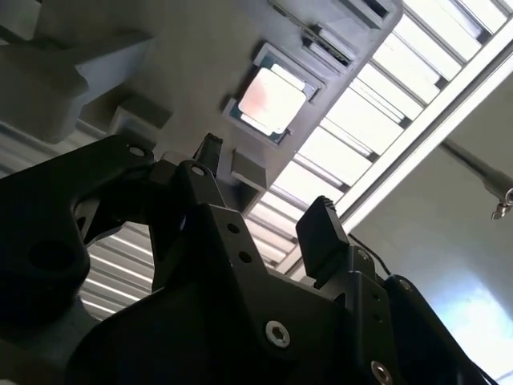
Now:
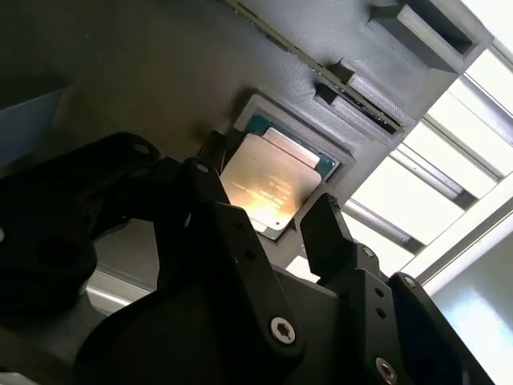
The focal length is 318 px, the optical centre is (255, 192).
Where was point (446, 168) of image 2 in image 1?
[389, 97]
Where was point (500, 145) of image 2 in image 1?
[422, 81]
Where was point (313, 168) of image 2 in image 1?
[300, 90]
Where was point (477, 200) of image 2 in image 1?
[411, 121]
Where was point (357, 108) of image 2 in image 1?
[325, 51]
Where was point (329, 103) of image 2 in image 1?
[309, 48]
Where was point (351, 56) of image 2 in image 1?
[324, 21]
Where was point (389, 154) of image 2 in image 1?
[349, 85]
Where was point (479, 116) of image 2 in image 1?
[407, 61]
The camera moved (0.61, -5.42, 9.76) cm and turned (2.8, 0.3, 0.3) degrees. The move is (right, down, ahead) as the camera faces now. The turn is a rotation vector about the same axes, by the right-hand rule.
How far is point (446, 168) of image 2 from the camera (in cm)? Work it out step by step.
Match in image 1: (389, 97)
Lens distortion: small
Without the rotation = (389, 97) rotated by (-2.8, -0.3, -0.3) degrees = (385, 113)
Shift in x = 385 − 446 = -61 px
Pixels from centre = 385 − 255 = 130 px
Depth = (focal length × move right − pixels from centre × move ahead) ÷ shift = (318 × 0.61 − 130 × 9.76) ÷ (-61) = (193.98 − 1268.8) ÷ (-61) = -1074.82 ÷ (-61) = 17.6 cm
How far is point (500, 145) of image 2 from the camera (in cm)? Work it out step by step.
Match in image 1: (422, 81)
Lens distortion: small
Without the rotation = (422, 81) rotated by (-2.8, -0.3, -0.3) degrees = (417, 98)
Shift in x = 417 − 500 = -83 px
Pixels from centre = 417 − 255 = 162 px
Depth = (focal length × move right − pixels from centre × move ahead) ÷ shift = (318 × 0.61 − 162 × 9.76) ÷ (-83) = (193.98 − 1581.12) ÷ (-83) = -1387.14 ÷ (-83) = 16.7 cm
